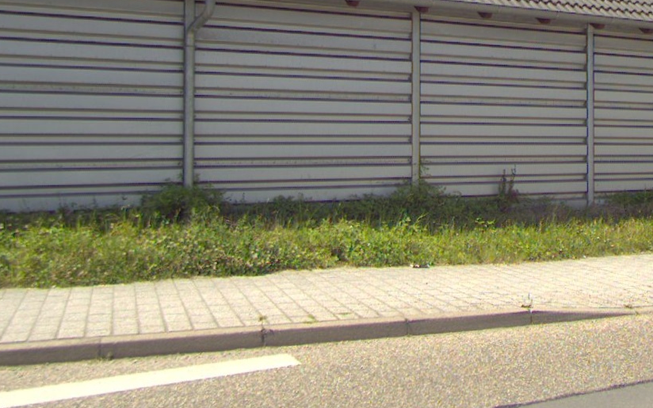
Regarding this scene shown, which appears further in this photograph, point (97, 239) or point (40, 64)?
point (40, 64)

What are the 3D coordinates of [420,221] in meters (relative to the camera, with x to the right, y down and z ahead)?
(1.11, 0.19, 9.09)

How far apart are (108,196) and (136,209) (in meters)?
0.43

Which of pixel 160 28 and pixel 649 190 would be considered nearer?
pixel 160 28

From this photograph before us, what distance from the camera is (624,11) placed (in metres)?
10.2

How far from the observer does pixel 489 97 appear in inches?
396

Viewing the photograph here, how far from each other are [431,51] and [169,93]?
3261 mm

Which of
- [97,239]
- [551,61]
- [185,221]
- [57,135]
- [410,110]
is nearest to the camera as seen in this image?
[97,239]

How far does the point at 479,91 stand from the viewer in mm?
10000

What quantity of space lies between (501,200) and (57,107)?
17.6 ft

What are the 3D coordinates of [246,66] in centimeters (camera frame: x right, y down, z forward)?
(-88, -150, 893)

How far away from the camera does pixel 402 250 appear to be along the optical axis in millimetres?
8230

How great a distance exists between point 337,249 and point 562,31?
472 centimetres

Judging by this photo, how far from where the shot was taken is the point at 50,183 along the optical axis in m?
8.35

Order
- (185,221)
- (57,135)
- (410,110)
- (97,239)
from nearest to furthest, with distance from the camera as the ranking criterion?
1. (97,239)
2. (185,221)
3. (57,135)
4. (410,110)

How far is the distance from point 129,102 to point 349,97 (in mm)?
2482

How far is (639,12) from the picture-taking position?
1041 cm

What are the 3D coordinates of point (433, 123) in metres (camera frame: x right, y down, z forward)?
(1.36, -0.97, 9.77)

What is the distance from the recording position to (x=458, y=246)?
28.0 feet

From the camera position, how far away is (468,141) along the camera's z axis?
32.7 feet

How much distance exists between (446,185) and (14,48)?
200 inches

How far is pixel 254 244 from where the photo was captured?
7.68 meters
